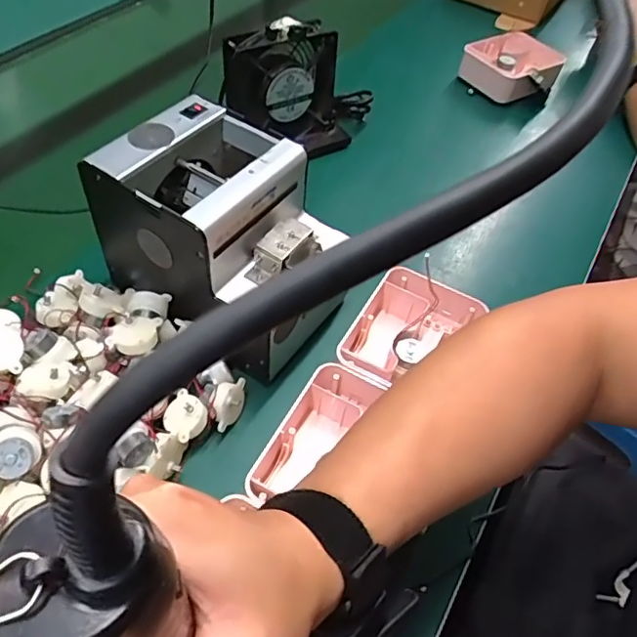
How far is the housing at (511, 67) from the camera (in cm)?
80.1
